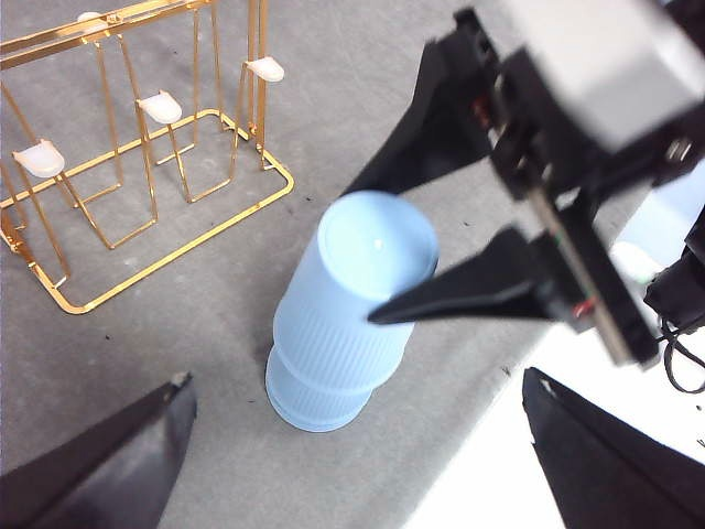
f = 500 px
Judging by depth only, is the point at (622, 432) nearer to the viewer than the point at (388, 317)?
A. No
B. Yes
B

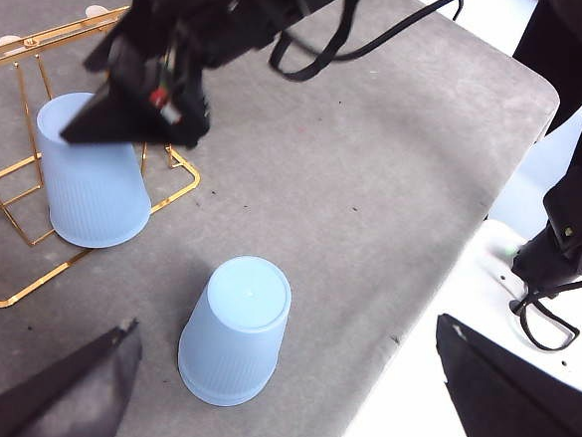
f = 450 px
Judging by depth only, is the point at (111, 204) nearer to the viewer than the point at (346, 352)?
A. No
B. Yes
B

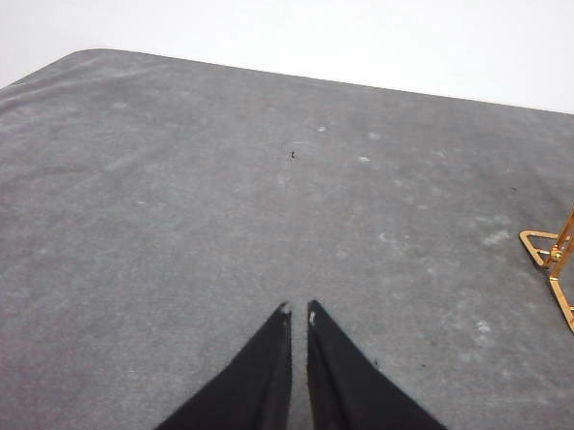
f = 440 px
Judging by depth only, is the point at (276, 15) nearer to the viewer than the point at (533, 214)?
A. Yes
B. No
B

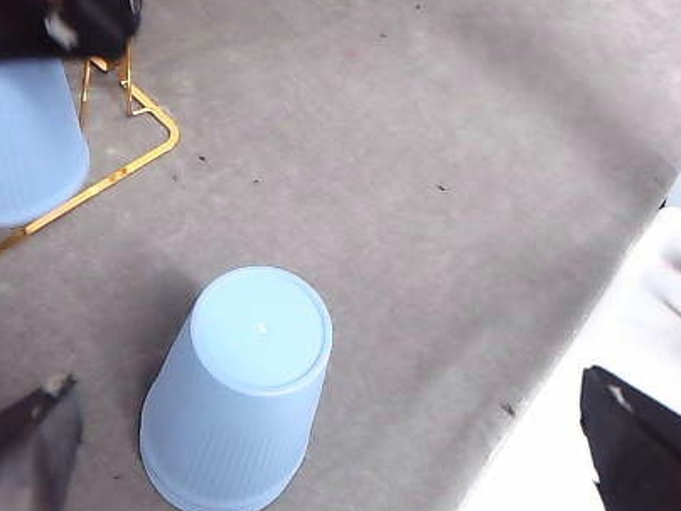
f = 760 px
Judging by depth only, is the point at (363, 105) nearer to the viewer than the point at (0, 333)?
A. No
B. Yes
A

